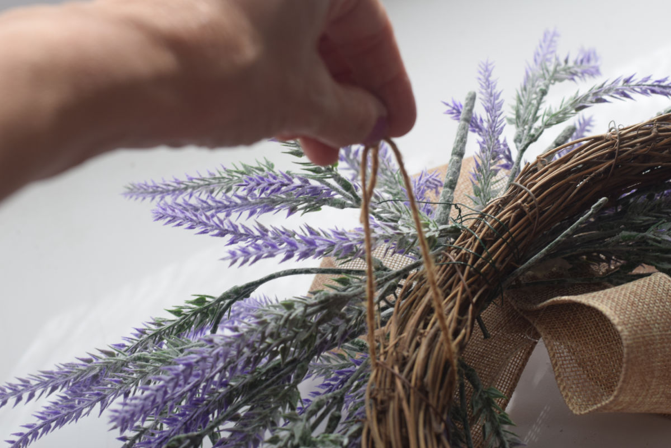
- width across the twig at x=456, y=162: 0.6 cm
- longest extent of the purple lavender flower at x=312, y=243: 8.8 cm
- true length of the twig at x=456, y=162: 7.7 cm
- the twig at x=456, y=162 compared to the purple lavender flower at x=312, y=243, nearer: the purple lavender flower
